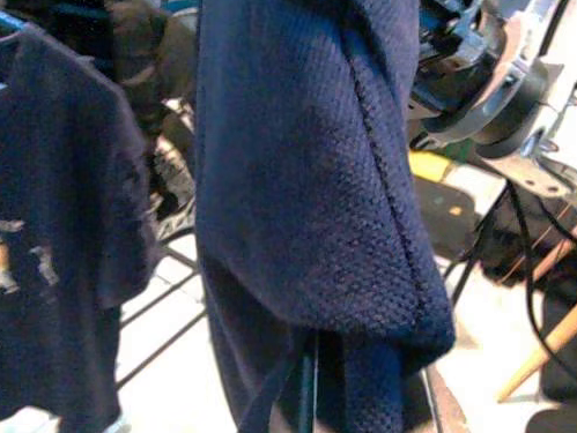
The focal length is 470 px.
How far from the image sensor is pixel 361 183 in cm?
6.8

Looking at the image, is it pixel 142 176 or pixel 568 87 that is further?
pixel 142 176

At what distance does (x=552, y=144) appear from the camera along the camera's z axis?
0.223 meters

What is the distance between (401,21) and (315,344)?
5.4 cm

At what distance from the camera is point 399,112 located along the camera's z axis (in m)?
0.073

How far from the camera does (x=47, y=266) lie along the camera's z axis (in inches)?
18.03

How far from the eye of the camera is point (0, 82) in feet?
1.239

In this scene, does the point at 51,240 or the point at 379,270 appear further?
the point at 51,240

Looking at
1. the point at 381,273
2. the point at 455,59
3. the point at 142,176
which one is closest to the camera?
the point at 381,273

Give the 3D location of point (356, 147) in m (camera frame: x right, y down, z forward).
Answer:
(0.010, -0.010, 0.069)

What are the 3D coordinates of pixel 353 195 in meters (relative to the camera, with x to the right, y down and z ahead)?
(0.009, -0.003, 0.068)

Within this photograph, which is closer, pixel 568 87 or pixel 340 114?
pixel 340 114

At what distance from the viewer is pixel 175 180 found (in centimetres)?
53.5

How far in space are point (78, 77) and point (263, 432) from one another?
1.232ft

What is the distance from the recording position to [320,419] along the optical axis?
66 millimetres

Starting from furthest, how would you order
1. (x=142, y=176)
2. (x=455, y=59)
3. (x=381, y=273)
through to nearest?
(x=142, y=176) > (x=455, y=59) > (x=381, y=273)

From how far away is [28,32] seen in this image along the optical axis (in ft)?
1.188

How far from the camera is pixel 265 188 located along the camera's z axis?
84 mm

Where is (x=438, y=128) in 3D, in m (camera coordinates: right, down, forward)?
(0.074, -0.043, 0.229)

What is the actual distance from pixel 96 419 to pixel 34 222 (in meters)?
0.259

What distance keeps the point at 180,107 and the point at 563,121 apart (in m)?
0.388

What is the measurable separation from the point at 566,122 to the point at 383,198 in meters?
0.201

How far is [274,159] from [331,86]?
1.6cm
